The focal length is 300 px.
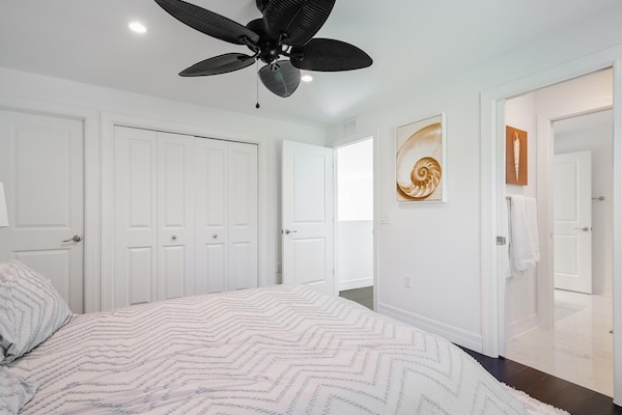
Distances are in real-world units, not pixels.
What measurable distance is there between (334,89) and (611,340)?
3424mm

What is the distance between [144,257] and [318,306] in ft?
7.36

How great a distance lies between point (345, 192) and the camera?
5.78 m

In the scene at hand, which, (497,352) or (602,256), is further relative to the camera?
(602,256)

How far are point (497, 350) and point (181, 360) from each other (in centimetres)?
249

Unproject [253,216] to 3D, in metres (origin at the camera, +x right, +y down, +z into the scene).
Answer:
(-0.73, 0.11, 3.74)

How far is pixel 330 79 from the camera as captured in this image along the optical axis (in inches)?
108

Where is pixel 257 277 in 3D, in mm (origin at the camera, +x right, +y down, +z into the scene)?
(-672, 874, 3698)

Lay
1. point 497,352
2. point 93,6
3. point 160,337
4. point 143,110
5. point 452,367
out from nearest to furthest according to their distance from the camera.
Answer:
point 452,367
point 160,337
point 93,6
point 497,352
point 143,110

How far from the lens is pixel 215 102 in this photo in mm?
3264

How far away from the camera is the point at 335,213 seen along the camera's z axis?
13.6 ft

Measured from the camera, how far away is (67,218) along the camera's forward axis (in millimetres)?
2720

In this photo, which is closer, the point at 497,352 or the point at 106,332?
the point at 106,332

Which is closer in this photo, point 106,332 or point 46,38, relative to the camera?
point 106,332

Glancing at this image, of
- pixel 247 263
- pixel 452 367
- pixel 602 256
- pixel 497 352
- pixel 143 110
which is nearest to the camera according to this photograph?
pixel 452 367

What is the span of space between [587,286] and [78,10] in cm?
640

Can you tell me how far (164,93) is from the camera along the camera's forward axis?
3.02 meters

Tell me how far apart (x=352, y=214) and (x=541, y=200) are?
117 inches

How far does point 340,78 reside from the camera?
2.71 m

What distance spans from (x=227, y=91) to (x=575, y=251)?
5313 millimetres

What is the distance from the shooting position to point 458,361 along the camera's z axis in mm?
1094

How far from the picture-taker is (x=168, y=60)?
2.39 meters

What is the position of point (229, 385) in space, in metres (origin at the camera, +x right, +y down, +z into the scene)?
(-0.24, 0.53, 0.88)
